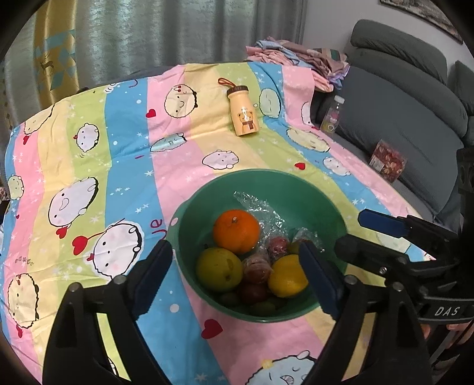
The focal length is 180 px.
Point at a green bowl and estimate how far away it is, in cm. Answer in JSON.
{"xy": [207, 204], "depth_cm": 24.7}
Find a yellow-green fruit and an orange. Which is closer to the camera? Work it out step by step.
Yellow-green fruit: pixel (219, 269), depth ≈ 18.6 cm
Orange: pixel (236, 230), depth ≈ 22.9 cm
Depths: 18.6 < 22.9
Closer to the camera: yellow-green fruit
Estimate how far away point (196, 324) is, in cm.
17.9
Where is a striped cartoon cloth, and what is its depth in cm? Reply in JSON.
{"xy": [89, 148], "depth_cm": 35.6}
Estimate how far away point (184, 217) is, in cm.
20.9
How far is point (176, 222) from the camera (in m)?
0.20
